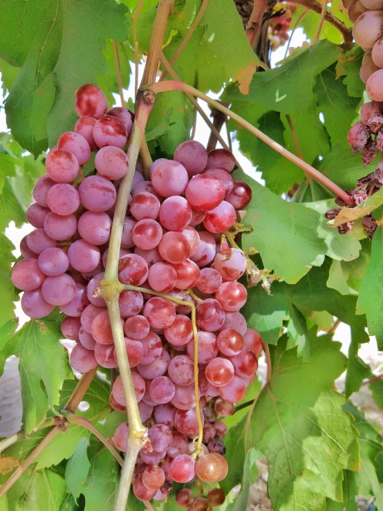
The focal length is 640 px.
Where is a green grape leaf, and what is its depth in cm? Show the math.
Pixel: (287, 79)
Opposite edges: (227, 101), (340, 52)
Apparent size = √((340 − 227)² + (101 − 52)²) = 123 px
Real size ≈ 8.6 cm
Distance = focal length × real size / apparent size = 640 × 8.6 / 123 = 44.7 cm
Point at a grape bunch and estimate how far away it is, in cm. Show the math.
Pixel: (160, 278)
Opposite edges: (87, 84), (211, 506)
Apparent size = √((211 − 87)² + (506 − 84)²) = 440 px
Real size ≈ 23.6 cm
Distance = focal length × real size / apparent size = 640 × 23.6 / 440 = 34.3 cm
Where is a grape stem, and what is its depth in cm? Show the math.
Pixel: (251, 130)
Opposite edges: (158, 82), (349, 196)
Apparent size = √((349 − 158)² + (196 − 82)²) = 222 px
Real size ≈ 12.9 cm
Distance = focal length × real size / apparent size = 640 × 12.9 / 222 = 37.2 cm
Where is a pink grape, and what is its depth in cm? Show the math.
Pixel: (204, 192)
Opposite edges: (185, 196), (224, 188)
Apparent size = √((224 − 185)² + (196 − 188)²) = 40 px
Real size ≈ 2.1 cm
Distance = focal length × real size / apparent size = 640 × 2.1 / 40 = 33.6 cm
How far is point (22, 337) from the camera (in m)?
0.388
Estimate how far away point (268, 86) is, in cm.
44.4
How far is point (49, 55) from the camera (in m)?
0.381
